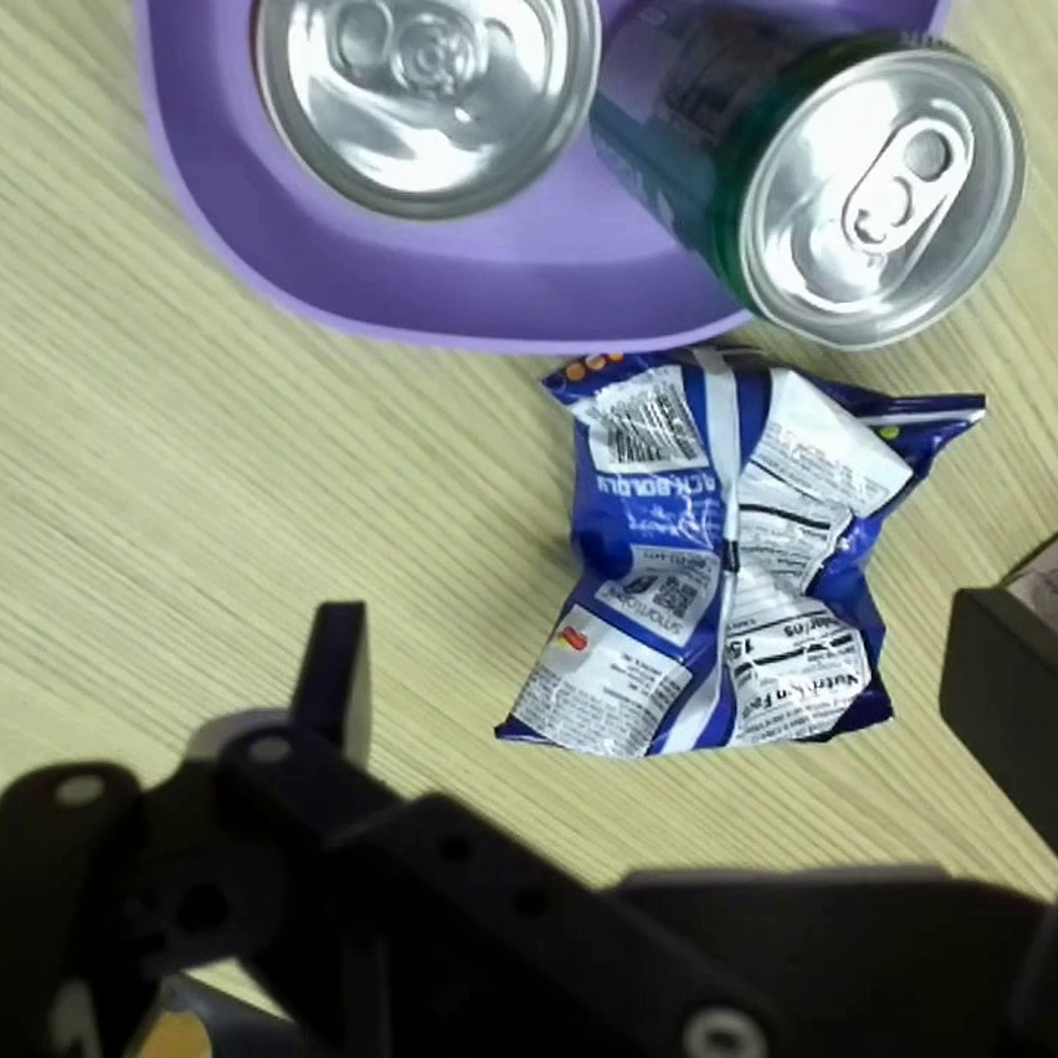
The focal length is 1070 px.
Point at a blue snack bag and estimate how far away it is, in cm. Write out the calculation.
Location: (750, 468)
Opposite edges: (715, 746), (767, 372)
Size in pixels = sqrt((767 - 715)^2 + (746 - 372)^2) = 378 px
True size: about 10.8 cm
Depth = focal length * true size / size in pixels = 1070 * 10.8 / 378 = 30.6 cm
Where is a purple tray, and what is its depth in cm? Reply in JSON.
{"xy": [554, 274], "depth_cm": 30.1}
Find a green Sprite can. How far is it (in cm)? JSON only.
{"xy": [808, 141], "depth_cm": 18.6}
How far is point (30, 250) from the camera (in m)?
0.284
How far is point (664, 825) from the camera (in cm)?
44.5
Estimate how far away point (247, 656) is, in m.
0.369
